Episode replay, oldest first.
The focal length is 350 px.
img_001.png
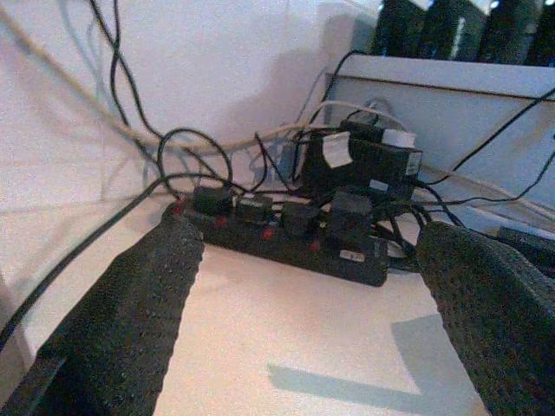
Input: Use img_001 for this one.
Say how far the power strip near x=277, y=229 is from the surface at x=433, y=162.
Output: around 31.4 cm
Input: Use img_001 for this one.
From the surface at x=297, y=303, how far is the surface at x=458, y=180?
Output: around 35.4 cm
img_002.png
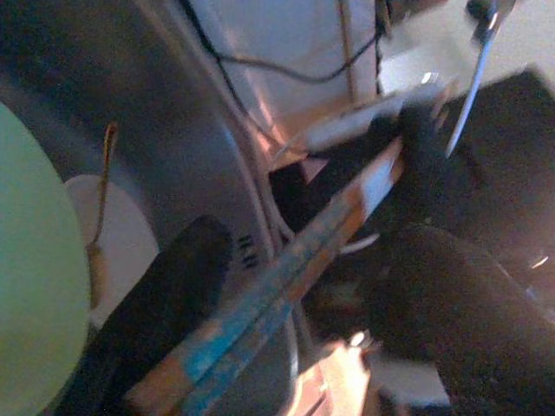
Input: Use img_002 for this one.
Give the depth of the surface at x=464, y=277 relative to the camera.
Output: around 7.5 cm
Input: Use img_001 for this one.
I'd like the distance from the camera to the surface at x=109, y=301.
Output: around 6.4 cm
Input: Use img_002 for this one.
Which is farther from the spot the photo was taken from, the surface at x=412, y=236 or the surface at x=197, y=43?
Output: the surface at x=197, y=43
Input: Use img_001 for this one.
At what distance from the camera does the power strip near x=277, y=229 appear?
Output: around 38.6 cm
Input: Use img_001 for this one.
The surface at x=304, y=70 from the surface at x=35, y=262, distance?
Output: around 49.3 cm
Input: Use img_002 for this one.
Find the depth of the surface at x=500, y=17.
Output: around 23.1 cm
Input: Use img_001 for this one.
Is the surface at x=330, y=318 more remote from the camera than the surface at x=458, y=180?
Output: no
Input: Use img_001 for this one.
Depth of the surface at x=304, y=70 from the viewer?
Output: around 60.8 cm
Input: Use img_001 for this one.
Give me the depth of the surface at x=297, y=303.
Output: around 32.4 cm
